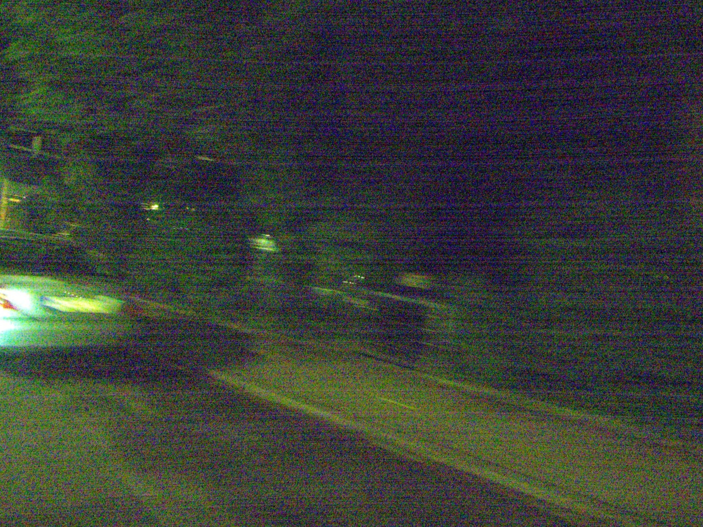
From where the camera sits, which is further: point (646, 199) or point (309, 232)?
point (309, 232)

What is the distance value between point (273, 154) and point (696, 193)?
677 cm

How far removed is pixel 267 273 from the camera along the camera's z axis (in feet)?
27.9

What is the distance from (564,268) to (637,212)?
1.21 meters

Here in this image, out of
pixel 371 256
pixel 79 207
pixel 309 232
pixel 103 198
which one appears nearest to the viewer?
pixel 371 256

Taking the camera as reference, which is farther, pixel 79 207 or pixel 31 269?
pixel 79 207

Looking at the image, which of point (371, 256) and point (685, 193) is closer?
point (685, 193)

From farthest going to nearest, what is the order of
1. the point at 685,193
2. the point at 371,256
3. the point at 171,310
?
1. the point at 171,310
2. the point at 371,256
3. the point at 685,193

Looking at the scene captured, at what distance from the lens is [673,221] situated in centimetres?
484

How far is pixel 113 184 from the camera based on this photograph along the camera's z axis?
11185 millimetres

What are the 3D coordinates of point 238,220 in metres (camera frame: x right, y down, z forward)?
(-2.39, -0.87, 9.47)

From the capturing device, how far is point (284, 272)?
8.68m

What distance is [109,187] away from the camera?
1133cm

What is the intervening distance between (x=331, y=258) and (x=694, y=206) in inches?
206

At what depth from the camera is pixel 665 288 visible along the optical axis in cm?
465

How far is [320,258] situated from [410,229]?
1.73 m

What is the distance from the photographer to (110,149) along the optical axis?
13075mm

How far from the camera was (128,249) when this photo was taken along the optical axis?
1143 centimetres

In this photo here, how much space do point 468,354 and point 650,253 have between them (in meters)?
2.52

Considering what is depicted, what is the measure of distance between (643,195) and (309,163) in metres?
5.50

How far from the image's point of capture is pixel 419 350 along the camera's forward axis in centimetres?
850

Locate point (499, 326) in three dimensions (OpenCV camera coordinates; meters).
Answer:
(2.05, 0.83, 5.83)

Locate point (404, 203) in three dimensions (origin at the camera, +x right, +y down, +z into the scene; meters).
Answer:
(0.92, -0.99, 7.38)
